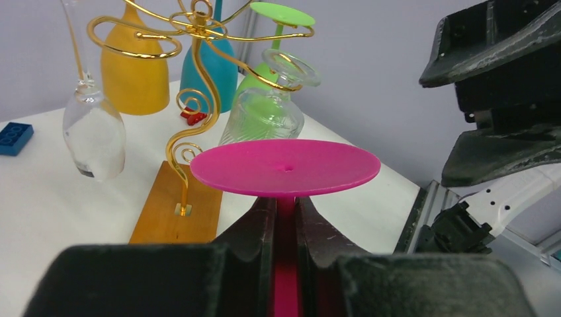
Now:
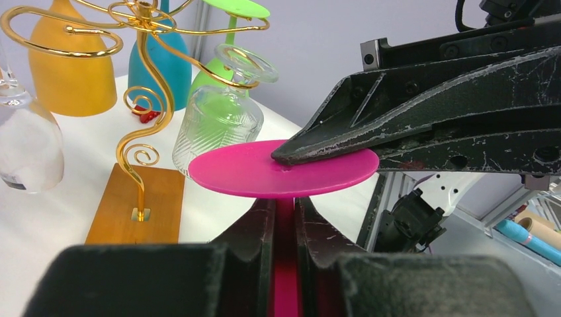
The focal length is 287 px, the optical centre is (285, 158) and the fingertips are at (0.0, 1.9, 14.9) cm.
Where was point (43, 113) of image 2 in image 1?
[111, 111]
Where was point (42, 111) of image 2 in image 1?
[111, 109]
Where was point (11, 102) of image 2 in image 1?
[88, 100]
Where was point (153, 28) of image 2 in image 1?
[206, 35]
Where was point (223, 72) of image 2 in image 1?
[268, 75]
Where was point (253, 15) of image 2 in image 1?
[298, 23]
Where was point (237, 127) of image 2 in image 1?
[278, 128]
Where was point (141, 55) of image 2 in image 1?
[194, 59]
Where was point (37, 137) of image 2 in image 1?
[105, 132]
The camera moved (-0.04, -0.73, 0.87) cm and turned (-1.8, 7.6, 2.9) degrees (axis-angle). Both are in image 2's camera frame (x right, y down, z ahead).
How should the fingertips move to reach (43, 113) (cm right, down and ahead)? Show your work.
In image 1: (111, 111)
Lens distortion: small
Corrected for the turn = (111, 111) rotated by (1.8, -7.6, -2.9) degrees = (50, 107)
Parallax in x = 50 − 43 = 7 px, too small to triangulate
Depth by eye ≈ 26.7 cm
Right of the camera ≈ -22.8 cm
Down from the camera ≈ -4.2 cm
Offset = (right, down, depth) − fingertips = (-22.8, -4.2, 26.7) − (0.0, 1.9, 14.9) = (-22.8, -6.1, 11.8) cm
Would the fingertips close on that exact spot? no
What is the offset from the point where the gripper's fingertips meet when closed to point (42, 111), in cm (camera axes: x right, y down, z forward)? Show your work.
In image 1: (111, 109)
Lens distortion: small
Corrected for the turn = (111, 109) rotated by (1.8, -7.6, -2.9) degrees = (50, 105)
Parallax in x = 50 − 42 = 8 px, too small to triangulate
Depth by eye ≈ 26.6 cm
Right of the camera ≈ -22.9 cm
Down from the camera ≈ -4.4 cm
Offset = (right, down, depth) − fingertips = (-22.9, -4.4, 26.6) − (0.0, 1.9, 14.9) = (-22.9, -6.3, 11.7) cm
Would the fingertips close on that exact spot? no
